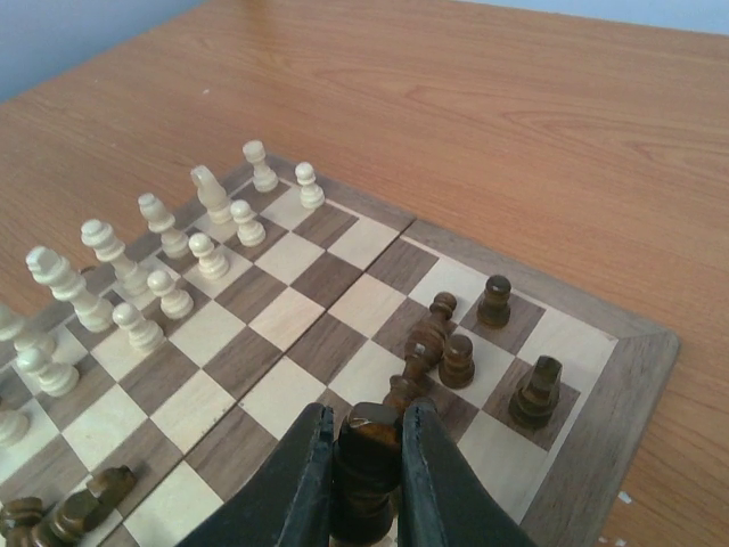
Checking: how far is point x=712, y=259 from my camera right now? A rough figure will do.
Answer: 25 centimetres
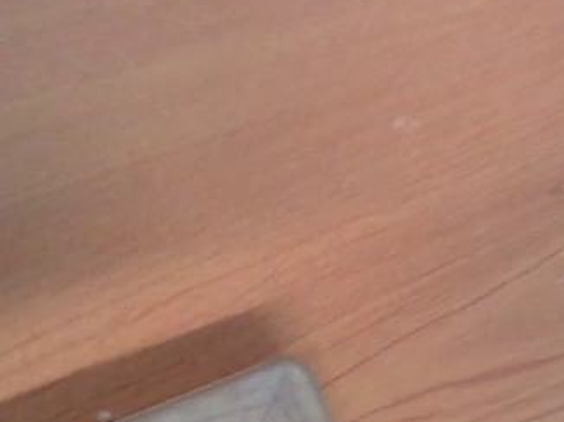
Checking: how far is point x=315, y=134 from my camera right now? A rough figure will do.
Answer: 23 centimetres
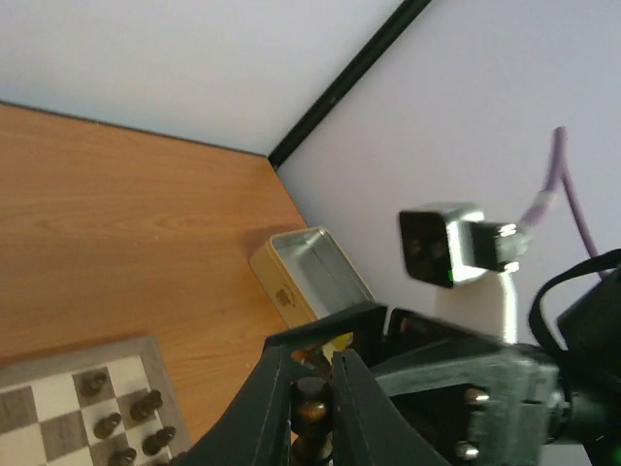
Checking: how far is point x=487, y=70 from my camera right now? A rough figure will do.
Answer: 67 centimetres
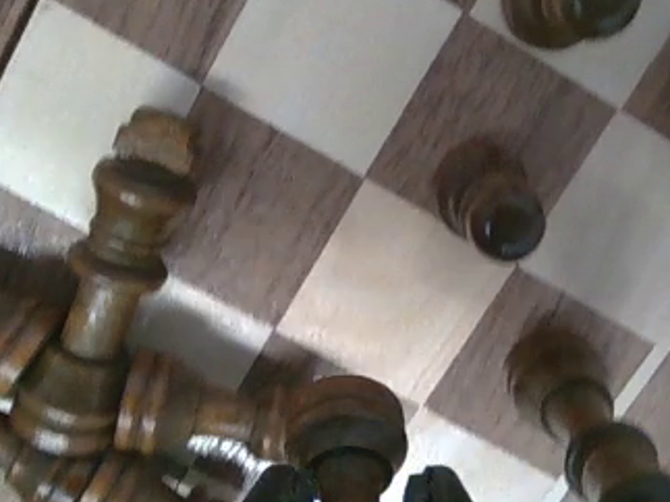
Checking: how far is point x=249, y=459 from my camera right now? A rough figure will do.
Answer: 15 centimetres
